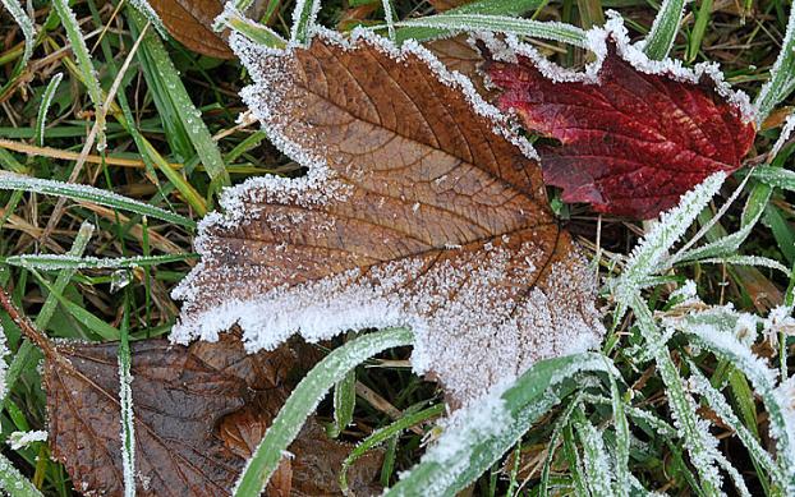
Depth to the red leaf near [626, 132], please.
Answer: It's about 21.1 centimetres away.
